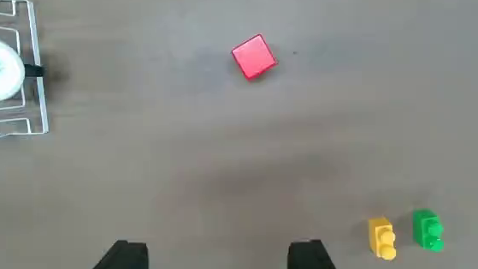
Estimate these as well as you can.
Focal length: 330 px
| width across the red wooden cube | 0.048 m |
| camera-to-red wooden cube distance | 0.470 m |
